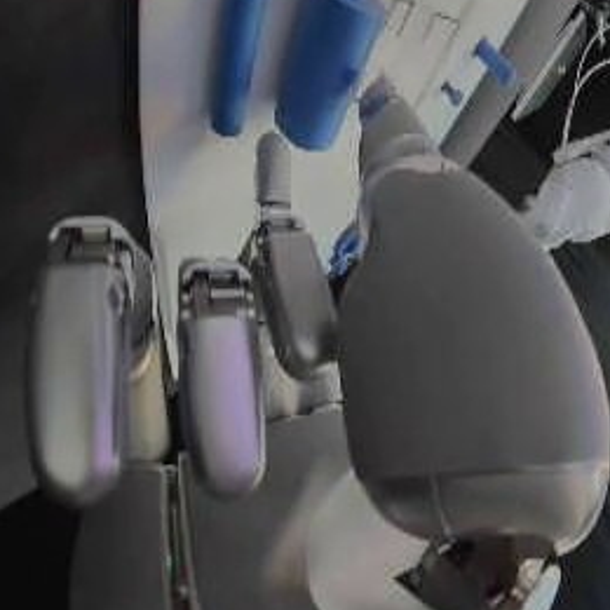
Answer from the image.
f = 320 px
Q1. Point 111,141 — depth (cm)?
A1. 10.5 centimeters

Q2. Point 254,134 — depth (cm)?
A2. 14.8 centimeters

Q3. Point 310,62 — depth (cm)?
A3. 10.7 centimeters

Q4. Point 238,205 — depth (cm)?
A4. 18.4 centimeters

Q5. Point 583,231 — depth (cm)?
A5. 31.1 centimeters

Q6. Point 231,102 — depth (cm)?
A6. 10.4 centimeters

